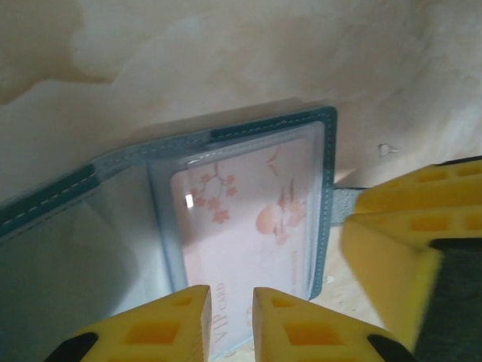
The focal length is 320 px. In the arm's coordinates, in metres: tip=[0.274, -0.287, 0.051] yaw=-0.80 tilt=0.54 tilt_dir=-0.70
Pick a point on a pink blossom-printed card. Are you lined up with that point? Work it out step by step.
Pink blossom-printed card: at (251, 207)
Where the gripper would land: (198, 260)
Error right in the picture ≈ 0.021 m
Error up in the picture ≈ 0.016 m
Picture right, in the arm's axes = (cos(yaw), sin(yaw)) = (cos(-0.80), sin(-0.80)) = (0.697, -0.717)
Picture up, in the arm's axes = (-sin(yaw), cos(yaw)) = (0.717, 0.697)
Move = error right × picture right + error up × picture up = 0.021 × (0.697, -0.717) + 0.016 × (0.717, 0.697) = (0.026, -0.004) m
Target = tip + move = (0.274, -0.287) + (0.026, -0.004) = (0.300, -0.291) m
Length of the move = √(0.026² + (-0.004)²) = 0.026 m
Lined up (within 0.02 m)? 0.026 ≥ 0.02, so no
